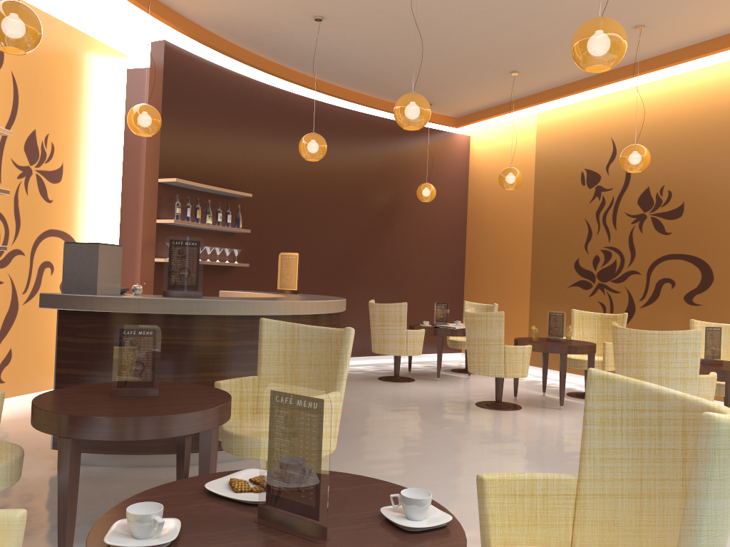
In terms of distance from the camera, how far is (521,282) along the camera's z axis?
961 centimetres

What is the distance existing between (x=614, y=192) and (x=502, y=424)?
4003mm

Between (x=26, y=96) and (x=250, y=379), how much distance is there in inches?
167

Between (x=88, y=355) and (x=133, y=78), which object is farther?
(x=133, y=78)

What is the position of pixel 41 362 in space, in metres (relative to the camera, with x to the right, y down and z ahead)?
(-3.28, 0.90, 6.41)

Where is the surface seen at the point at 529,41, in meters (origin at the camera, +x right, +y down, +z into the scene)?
(1.83, -2.58, 7.04)

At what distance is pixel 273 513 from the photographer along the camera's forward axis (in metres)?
1.51

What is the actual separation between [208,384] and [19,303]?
3.05 metres

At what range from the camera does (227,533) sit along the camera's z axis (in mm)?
1440

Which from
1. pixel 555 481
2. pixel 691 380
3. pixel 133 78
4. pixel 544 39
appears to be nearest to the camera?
pixel 555 481

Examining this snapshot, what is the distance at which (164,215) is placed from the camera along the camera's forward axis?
6.98 metres

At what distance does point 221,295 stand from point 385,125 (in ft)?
15.1

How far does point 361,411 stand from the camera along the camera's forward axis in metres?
6.11

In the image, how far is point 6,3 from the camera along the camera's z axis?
138 inches

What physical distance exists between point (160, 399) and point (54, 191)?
14.6 feet

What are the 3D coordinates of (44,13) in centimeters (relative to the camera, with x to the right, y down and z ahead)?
(-318, -258, 627)

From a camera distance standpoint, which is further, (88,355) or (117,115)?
(117,115)

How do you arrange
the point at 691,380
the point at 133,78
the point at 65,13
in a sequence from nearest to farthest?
1. the point at 691,380
2. the point at 65,13
3. the point at 133,78

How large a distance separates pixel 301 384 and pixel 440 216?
23.3ft

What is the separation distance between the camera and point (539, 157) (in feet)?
30.8

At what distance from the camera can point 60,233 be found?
6583mm

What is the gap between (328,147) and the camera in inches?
361

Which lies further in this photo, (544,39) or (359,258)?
(359,258)
